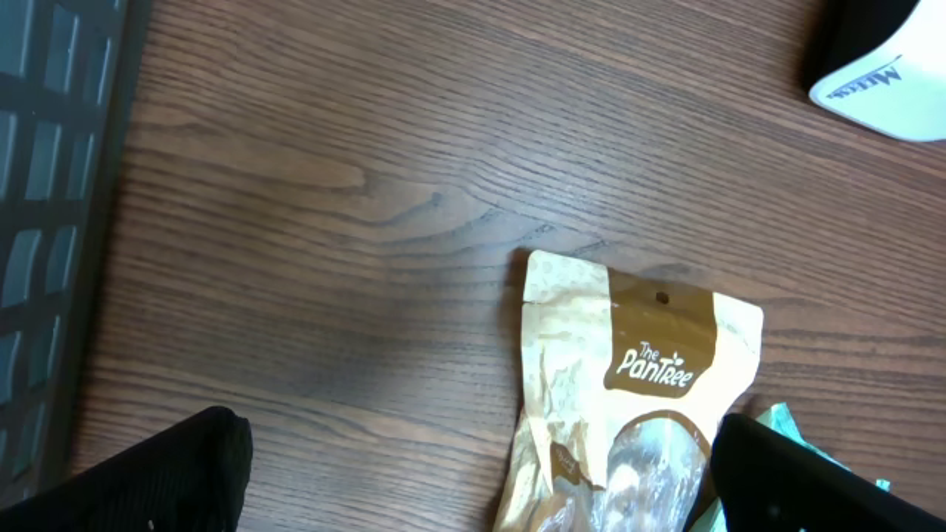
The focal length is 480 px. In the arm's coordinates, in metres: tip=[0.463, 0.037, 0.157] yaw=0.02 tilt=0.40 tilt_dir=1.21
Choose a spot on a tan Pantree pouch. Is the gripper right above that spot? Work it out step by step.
Tan Pantree pouch: at (636, 387)
Going straight down, the gripper lands at: (426, 304)
Offset right in the picture ~ 0.102 m
Offset up in the picture ~ -0.038 m
Picture right, in the arm's axes = (cos(yaw), sin(yaw)) = (cos(0.02), sin(0.02)) = (1.000, 0.020)
Picture up, in the arm's axes = (-sin(yaw), cos(yaw)) = (-0.020, 1.000)
Move = offset right * picture right + offset up * picture up = 0.102 * (1.000, 0.020) + (-0.038) * (-0.020, 1.000) = (0.103, -0.036) m
New position = tip + move = (0.463, 0.037) + (0.103, -0.036) = (0.566, 0.001) m
Length of the move = sqrt(0.103**2 + (-0.036)**2) = 0.109 m
Lined up (within 0.02 m)? 0.109 >= 0.02, so no
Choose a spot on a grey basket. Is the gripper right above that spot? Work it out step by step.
Grey basket: at (42, 222)
Going straight down, the gripper lands at: (426, 304)
Offset right in the picture ~ -0.135 m
Offset up in the picture ~ 0.043 m
Picture right, in the arm's axes = (cos(yaw), sin(yaw)) = (cos(0.02), sin(0.02)) = (1.000, 0.020)
Picture up, in the arm's axes = (-sin(yaw), cos(yaw)) = (-0.020, 1.000)
Move = offset right * picture right + offset up * picture up = -0.135 * (1.000, 0.020) + 0.043 * (-0.020, 1.000) = (-0.136, 0.040) m
New position = tip + move = (0.463, 0.037) + (-0.136, 0.040) = (0.327, 0.077) m
Length of the move = sqrt((-0.136)**2 + 0.040**2) = 0.142 m
Lined up (within 0.02 m)? 0.142 >= 0.02, so no
